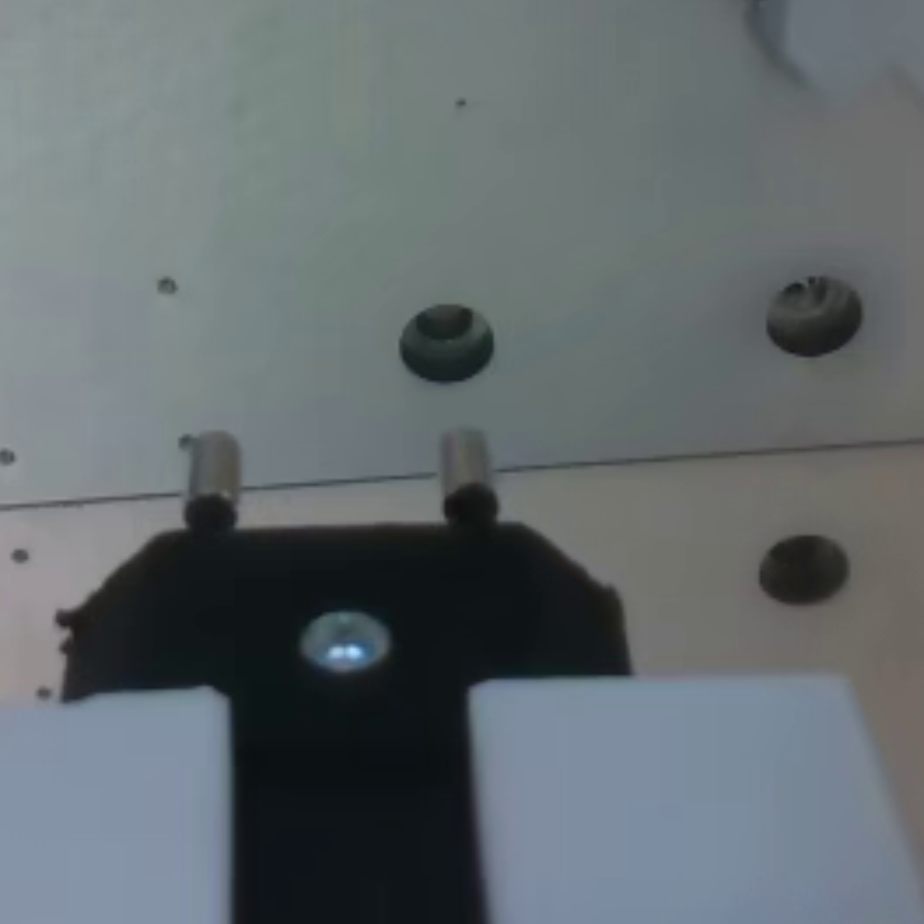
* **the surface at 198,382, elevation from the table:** 0.0 in
